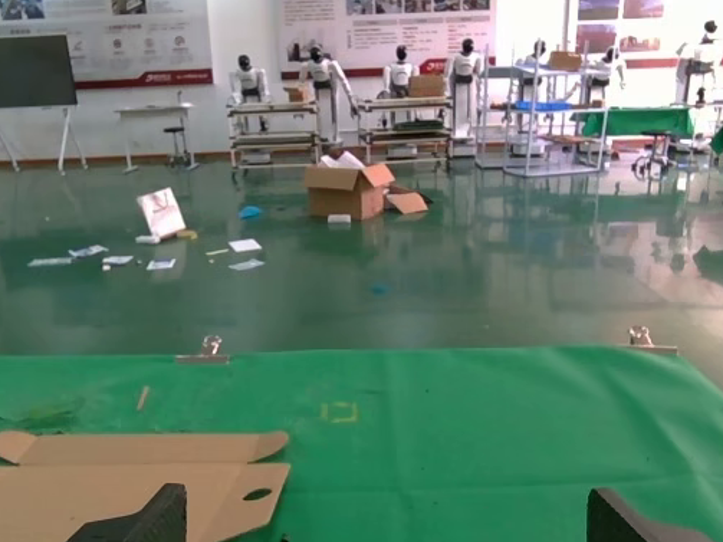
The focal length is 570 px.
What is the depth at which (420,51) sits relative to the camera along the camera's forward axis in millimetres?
6822

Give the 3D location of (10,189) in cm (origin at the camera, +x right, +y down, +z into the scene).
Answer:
(-374.6, -87.5, 589.5)

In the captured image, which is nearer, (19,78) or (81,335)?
(81,335)

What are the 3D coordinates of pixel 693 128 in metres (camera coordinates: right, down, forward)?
(3.556, -1.527, 6.002)

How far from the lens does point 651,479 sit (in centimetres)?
51.7

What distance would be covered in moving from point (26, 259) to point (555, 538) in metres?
4.243

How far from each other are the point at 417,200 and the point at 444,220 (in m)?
0.305

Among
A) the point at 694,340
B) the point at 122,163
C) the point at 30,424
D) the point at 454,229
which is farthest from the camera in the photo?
the point at 122,163

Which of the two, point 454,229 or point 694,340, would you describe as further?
point 454,229

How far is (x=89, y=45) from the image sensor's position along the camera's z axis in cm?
643.8

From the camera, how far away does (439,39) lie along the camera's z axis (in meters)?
6.765

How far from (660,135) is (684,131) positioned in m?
0.499

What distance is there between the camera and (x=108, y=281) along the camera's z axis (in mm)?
3519

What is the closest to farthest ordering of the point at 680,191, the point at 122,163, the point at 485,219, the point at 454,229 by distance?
the point at 454,229 → the point at 485,219 → the point at 680,191 → the point at 122,163

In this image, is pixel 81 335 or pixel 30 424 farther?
pixel 81 335

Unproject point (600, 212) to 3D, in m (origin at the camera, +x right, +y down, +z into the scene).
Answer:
(2.159, -0.535, 5.106)

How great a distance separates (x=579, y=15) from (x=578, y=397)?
275.22 inches

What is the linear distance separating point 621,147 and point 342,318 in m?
5.811

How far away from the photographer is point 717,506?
481 mm

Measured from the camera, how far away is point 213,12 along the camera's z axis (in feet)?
21.382

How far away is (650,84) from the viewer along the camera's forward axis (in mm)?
6650

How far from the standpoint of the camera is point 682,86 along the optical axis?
6.383 meters

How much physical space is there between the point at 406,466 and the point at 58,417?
401 mm
